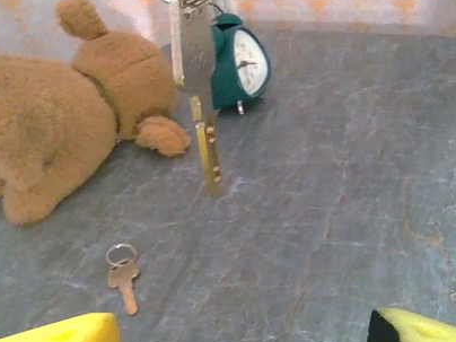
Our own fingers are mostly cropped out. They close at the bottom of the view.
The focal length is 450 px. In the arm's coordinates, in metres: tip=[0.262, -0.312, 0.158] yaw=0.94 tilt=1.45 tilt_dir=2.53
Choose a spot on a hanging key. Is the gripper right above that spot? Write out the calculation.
Hanging key: at (183, 38)
Where the gripper would land: below the image
Gap right in the image ≈ -0.003 m
Gap up in the image ≈ 0.040 m
Image right, in the arm's axes = (cos(yaw), sin(yaw)) = (cos(0.94), sin(0.94)) = (0.590, 0.808)
Image up, in the arm's axes = (-sin(yaw), cos(yaw)) = (-0.808, 0.590)
Move = gap right × image right + gap up × image up = -0.003 × (0.590, 0.808) + 0.040 × (-0.808, 0.590) = (-0.034, 0.021) m
New position = tip + move = (0.262, -0.312) + (-0.034, 0.021) = (0.228, -0.291) m
Length of the move = √((-0.034)² + 0.021²) = 0.040 m
Lined up (within 0.02 m)? 0.040 ≥ 0.02, so no
